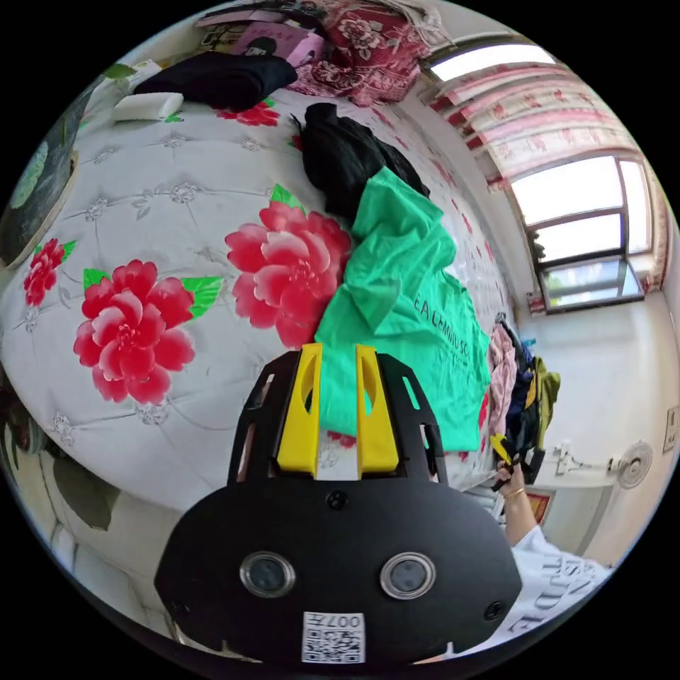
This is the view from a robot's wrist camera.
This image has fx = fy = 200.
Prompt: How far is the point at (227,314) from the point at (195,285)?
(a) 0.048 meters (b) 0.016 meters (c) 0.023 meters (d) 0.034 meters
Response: a

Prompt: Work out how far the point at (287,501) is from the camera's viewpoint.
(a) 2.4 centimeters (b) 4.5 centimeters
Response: b

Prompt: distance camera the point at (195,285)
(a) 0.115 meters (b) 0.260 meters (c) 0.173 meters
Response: c

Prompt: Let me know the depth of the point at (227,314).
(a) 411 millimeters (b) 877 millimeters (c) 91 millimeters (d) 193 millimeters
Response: d

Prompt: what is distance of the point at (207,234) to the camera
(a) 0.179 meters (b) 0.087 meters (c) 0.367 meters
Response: a

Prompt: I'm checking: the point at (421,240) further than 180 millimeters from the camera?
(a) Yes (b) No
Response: a

